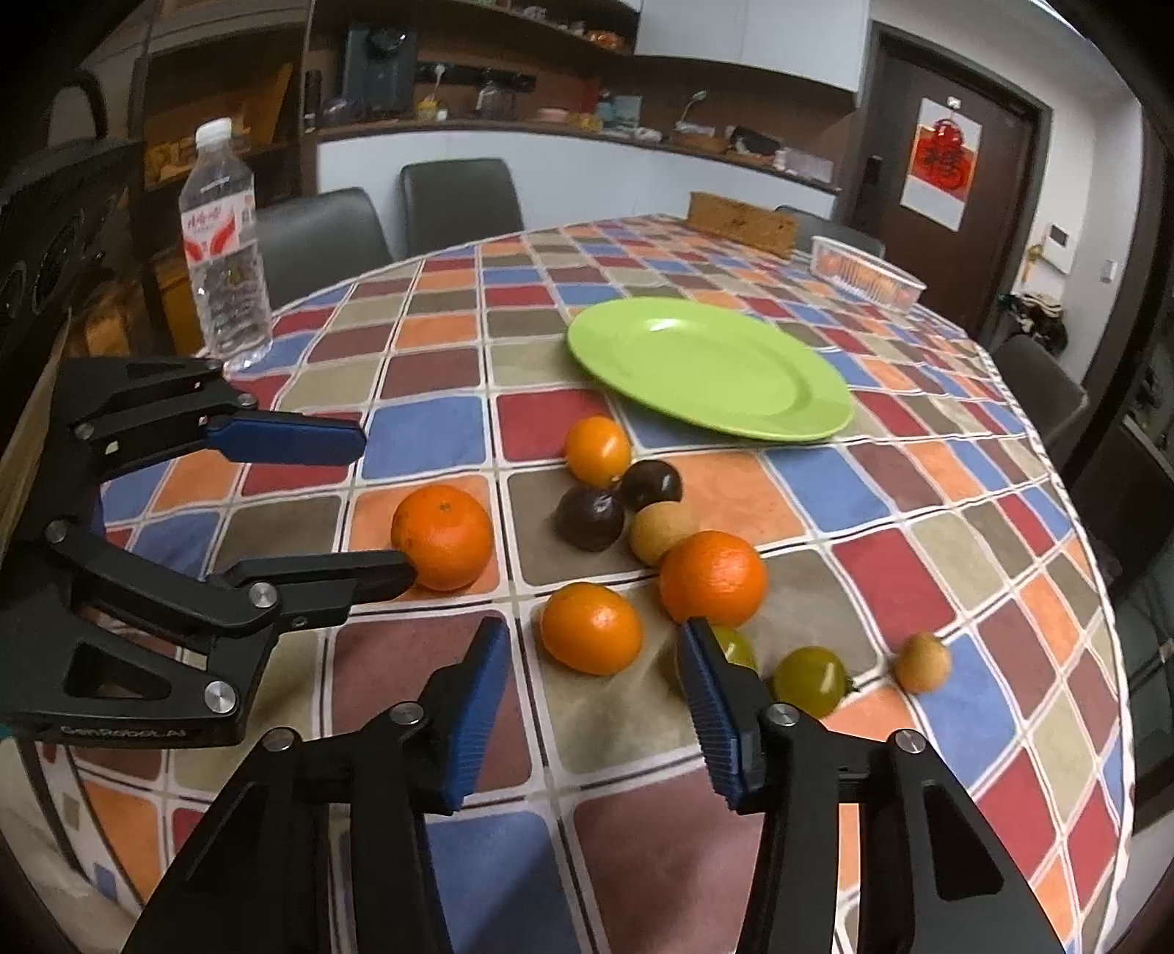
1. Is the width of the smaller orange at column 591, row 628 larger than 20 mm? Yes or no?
Yes.
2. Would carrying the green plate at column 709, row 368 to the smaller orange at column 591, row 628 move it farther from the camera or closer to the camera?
Closer.
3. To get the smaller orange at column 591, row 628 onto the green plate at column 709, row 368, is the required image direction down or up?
Up.
